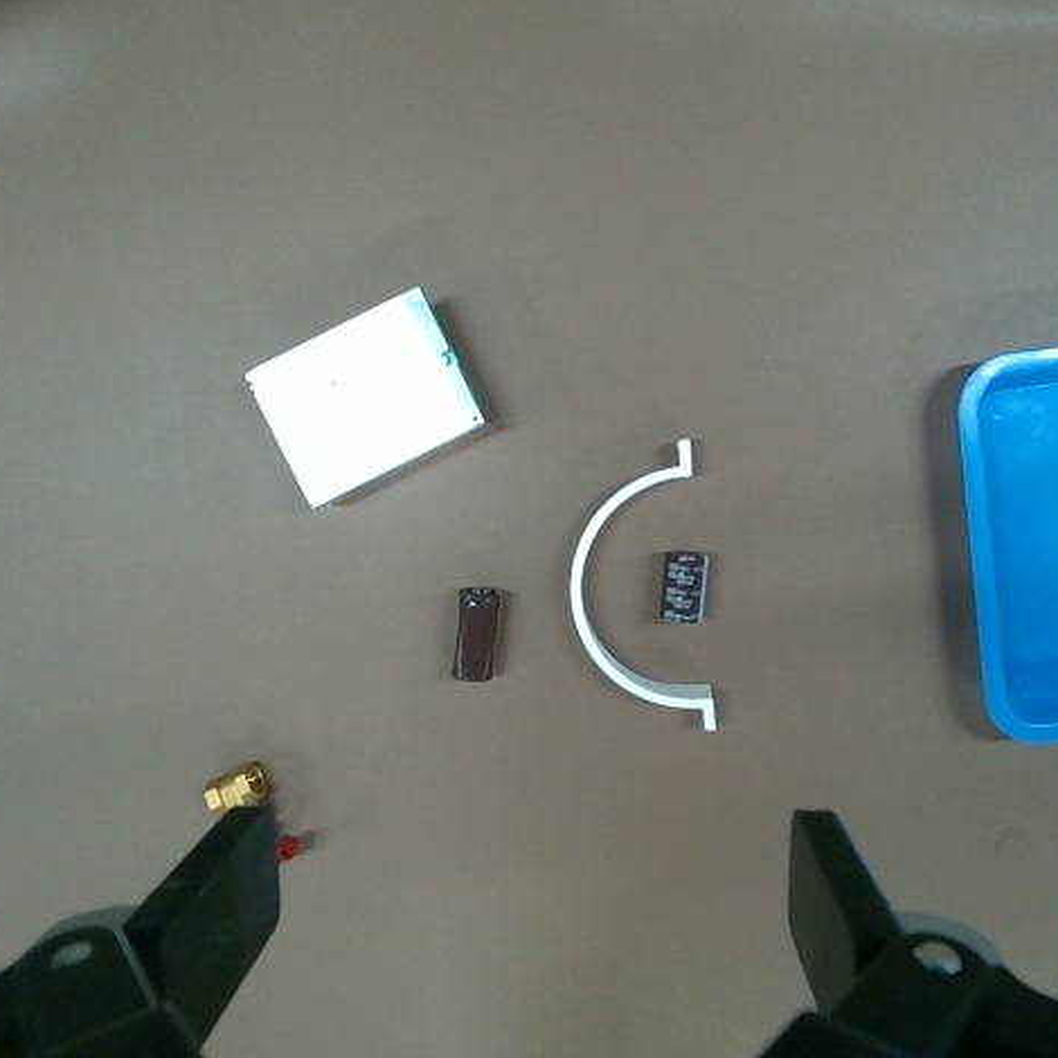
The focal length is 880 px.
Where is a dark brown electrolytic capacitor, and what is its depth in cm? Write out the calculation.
Location: (478, 624)
Edges: (471, 679), (481, 588)
Size in the image = sqrt((481 - 471)**2 + (679 - 588)**2) = 92 px
Actual size ~ 6.4 cm
Depth = focal length * actual size / size in the image = 880 * 6.4 / 92 = 61.2 cm
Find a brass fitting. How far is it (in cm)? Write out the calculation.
Location: (244, 786)
Edges: (205, 799), (267, 779)
Size in the image = sqrt((267 - 205)**2 + (799 - 779)**2) = 65 px
Actual size ~ 4.4 cm
Depth = focal length * actual size / size in the image = 880 * 4.4 / 65 = 59.6 cm
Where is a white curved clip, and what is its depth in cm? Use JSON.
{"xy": [678, 696], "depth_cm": 60.1}
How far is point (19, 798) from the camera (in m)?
0.64
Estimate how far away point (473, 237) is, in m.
0.60
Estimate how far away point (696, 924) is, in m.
0.64
